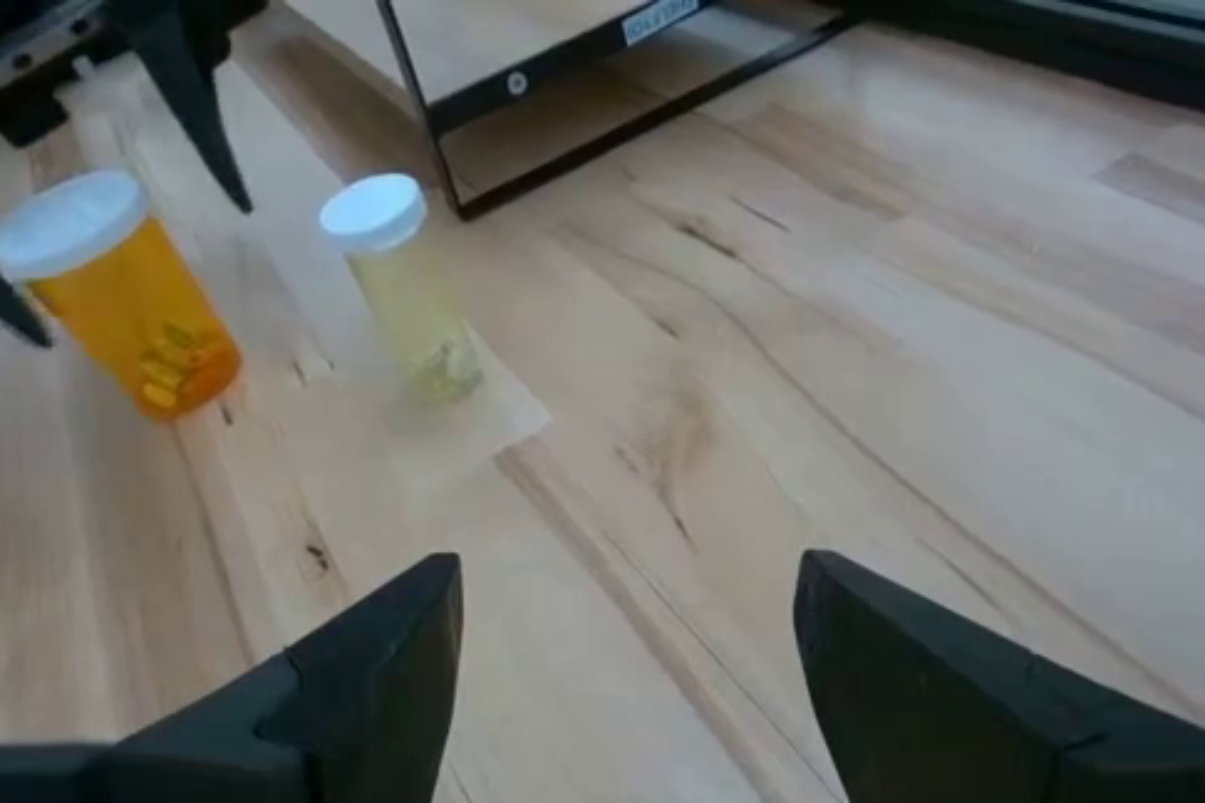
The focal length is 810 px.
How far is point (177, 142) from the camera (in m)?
0.428
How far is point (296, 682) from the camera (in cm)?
6.8
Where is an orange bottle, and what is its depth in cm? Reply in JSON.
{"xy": [83, 246], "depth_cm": 21.8}
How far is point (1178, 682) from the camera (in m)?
0.144
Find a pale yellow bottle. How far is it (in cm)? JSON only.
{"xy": [375, 214], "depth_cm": 19.7}
